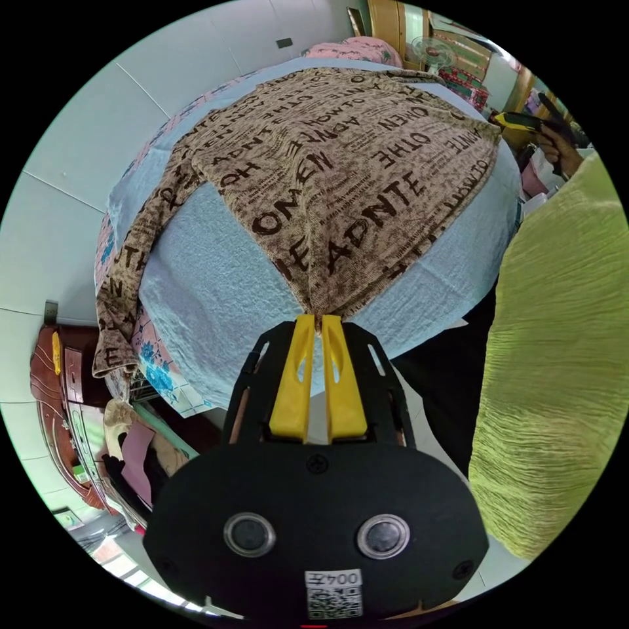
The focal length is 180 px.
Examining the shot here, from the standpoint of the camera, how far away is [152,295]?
26.8 centimetres

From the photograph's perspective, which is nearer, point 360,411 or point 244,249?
point 360,411

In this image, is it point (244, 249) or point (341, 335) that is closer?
point (341, 335)

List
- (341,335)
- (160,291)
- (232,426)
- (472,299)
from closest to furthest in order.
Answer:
(232,426) < (341,335) < (472,299) < (160,291)

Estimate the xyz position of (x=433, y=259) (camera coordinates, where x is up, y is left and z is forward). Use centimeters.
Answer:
(8.6, -16.8, 22.7)

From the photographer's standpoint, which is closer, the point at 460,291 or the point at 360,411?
the point at 360,411

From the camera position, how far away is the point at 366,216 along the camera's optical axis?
23.0cm

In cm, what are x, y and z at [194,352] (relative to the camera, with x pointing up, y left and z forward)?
(-5.0, 18.8, 24.6)

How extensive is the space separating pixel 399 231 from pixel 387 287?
0.084 m

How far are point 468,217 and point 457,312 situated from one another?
6.87 inches

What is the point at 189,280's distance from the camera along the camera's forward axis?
0.277 metres

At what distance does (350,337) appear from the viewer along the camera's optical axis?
0.336 ft

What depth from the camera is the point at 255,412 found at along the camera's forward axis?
0.065 m

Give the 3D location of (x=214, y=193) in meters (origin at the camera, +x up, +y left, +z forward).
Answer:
(0.252, 0.205, 0.287)

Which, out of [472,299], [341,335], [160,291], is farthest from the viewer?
[160,291]

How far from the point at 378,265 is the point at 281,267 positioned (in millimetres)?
129

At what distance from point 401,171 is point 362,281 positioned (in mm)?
204

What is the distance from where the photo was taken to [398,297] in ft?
0.760

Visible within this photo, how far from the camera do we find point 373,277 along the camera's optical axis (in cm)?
22.9

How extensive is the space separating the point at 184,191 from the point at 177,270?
0.188 meters

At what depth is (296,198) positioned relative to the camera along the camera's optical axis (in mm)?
244

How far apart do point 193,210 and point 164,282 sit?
159 millimetres

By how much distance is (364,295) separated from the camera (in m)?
0.229
